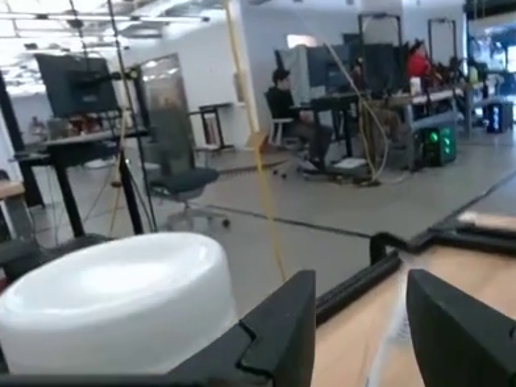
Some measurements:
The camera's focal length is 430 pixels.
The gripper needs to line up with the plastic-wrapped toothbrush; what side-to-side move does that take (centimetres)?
Right: 8 cm

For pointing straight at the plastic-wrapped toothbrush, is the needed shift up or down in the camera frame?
Down

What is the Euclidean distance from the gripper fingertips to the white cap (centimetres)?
Roughly 11 cm

